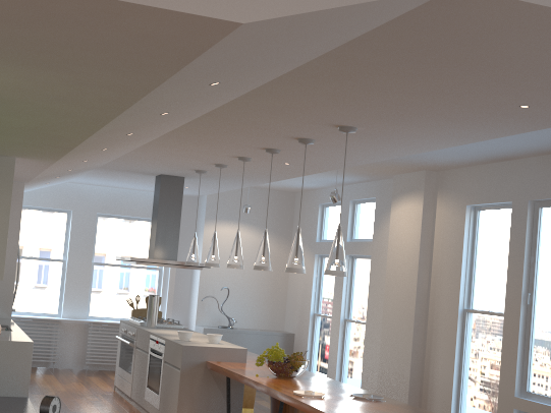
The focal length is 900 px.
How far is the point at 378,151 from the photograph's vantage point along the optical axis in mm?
6954

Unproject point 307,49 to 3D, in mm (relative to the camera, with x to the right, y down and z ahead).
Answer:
(132, -659, 3802)

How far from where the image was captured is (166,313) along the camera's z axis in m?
12.7

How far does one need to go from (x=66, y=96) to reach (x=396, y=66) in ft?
5.12

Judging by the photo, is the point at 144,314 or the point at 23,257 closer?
the point at 144,314

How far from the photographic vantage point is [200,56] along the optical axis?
327 centimetres

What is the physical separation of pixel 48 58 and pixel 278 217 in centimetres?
939

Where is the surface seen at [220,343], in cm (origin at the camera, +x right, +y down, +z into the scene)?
(-51, 128, 840)

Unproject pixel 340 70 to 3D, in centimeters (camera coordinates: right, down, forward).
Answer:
(32, -66, 442)

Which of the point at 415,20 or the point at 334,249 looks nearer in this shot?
the point at 415,20

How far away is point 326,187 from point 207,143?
4.62 m

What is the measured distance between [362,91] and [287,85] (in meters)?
0.40

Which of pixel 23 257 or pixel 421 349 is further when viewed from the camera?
pixel 23 257

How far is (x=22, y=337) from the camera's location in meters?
7.53

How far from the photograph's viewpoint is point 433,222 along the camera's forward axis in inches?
363

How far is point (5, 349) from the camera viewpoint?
7.12 m

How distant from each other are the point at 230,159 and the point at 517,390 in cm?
323

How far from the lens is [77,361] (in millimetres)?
12302

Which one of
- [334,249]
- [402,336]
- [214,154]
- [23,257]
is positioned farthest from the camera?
[23,257]

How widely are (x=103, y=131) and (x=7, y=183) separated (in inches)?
79.6

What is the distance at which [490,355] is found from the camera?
8.15 m

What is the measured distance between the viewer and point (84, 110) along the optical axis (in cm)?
466

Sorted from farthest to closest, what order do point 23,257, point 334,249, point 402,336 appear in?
point 23,257
point 402,336
point 334,249
